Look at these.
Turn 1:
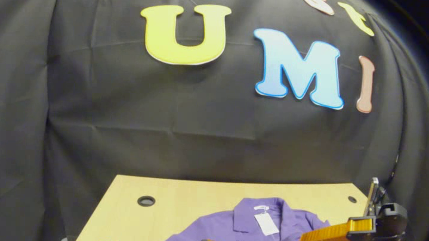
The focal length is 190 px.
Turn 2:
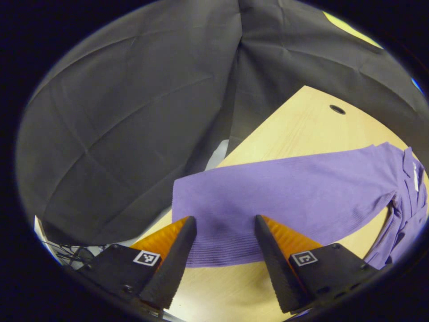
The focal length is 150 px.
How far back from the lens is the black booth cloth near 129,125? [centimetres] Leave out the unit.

43

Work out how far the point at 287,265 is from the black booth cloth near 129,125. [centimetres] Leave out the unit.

56

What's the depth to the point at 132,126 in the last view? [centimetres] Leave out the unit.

44

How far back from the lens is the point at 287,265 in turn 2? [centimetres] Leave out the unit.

5

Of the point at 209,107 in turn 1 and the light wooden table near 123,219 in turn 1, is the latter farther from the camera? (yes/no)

No.

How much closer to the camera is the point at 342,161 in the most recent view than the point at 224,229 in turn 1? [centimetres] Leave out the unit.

28

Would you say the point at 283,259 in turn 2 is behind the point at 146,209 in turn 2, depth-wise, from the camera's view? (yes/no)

No.

